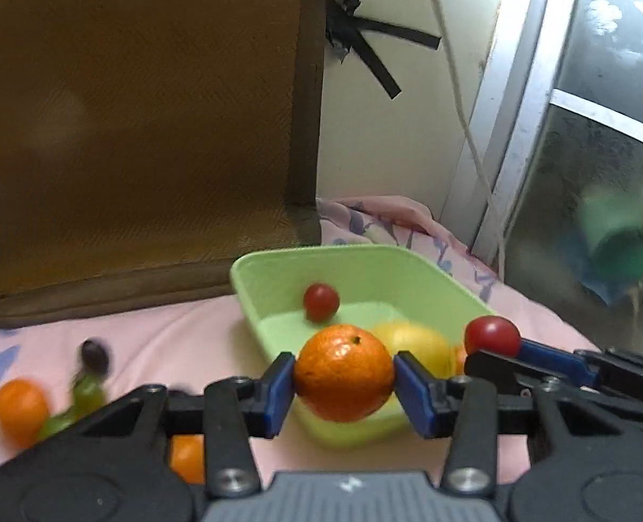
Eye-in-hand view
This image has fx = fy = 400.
Q: Please tell me whether the spot at pixel (390, 239) or the spot at pixel (366, 386) is farther from the camera.
A: The spot at pixel (390, 239)
Q: Please report the distance between the lens and the spot at pixel (18, 277). Answer in cm.
A: ~29.1 cm
Q: Figure out whether the spot at pixel (205, 335) or the spot at pixel (368, 253) is nearer the camera.
A: The spot at pixel (205, 335)
